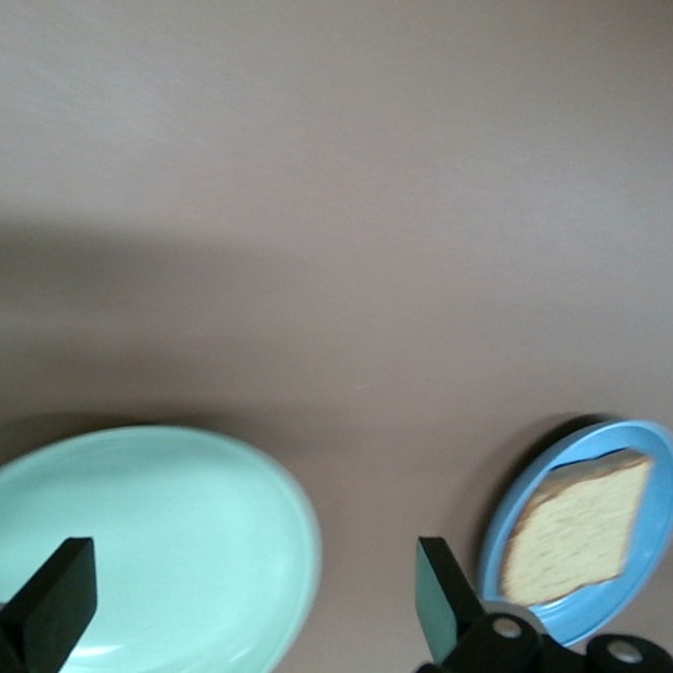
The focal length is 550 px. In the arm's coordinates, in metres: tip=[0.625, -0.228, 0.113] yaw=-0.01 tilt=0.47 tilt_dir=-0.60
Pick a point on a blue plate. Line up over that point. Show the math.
Blue plate: at (662, 463)
Spot straight below the gripper: (176, 396)
Error right in the picture ≈ 0.363 m
Error up in the picture ≈ -0.123 m
Picture right, in the arm's axes = (cos(yaw), sin(yaw)) = (cos(-0.01), sin(-0.01)) = (1.000, -0.010)
Picture up, in the arm's axes = (-sin(yaw), cos(yaw)) = (0.010, 1.000)
Move = error right · picture right + error up · picture up = 0.363 · (1.000, -0.010) + (-0.123) · (0.010, 1.000) = (0.362, -0.127) m
Target = tip + move = (0.625, -0.228) + (0.362, -0.127) = (0.987, -0.355) m
Distance to move = √(0.362² + (-0.127)²) = 0.384 m
Lined up before moving (within 0.02 m)? 0.384 ≥ 0.02, so no
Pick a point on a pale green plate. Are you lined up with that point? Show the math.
Pale green plate: at (191, 532)
Spot straight below the gripper: (176, 396)
Error right in the picture ≈ -0.001 m
Error up in the picture ≈ -0.076 m
Picture right, in the arm's axes = (cos(yaw), sin(yaw)) = (cos(-0.01), sin(-0.01)) = (1.000, -0.010)
Picture up, in the arm's axes = (-sin(yaw), cos(yaw)) = (0.010, 1.000)
Move = error right · picture right + error up · picture up = -0.001 · (1.000, -0.010) + (-0.076) · (0.010, 1.000) = (-0.002, -0.076) m
Target = tip + move = (0.625, -0.228) + (-0.002, -0.076) = (0.623, -0.304) m
Distance to move = √((-0.002)² + (-0.076)²) = 0.076 m
Lined up (within 0.02 m)? 0.076 ≥ 0.02, so no
